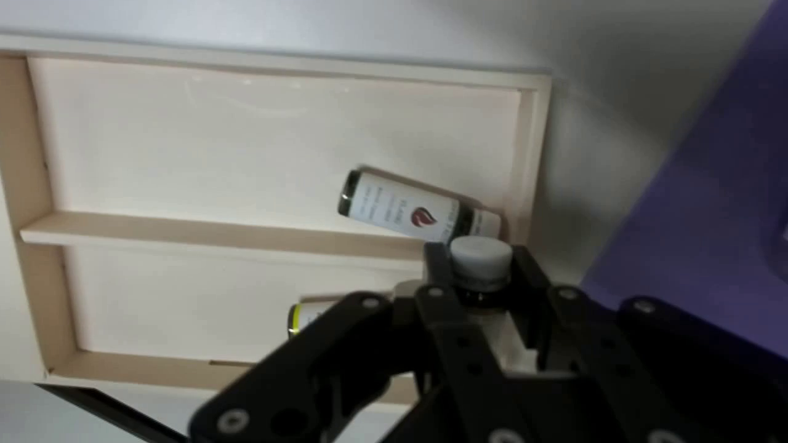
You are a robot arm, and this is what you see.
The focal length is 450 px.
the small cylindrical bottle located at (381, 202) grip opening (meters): 0.023
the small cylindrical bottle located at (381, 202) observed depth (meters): 0.216
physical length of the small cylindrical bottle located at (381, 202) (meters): 0.078
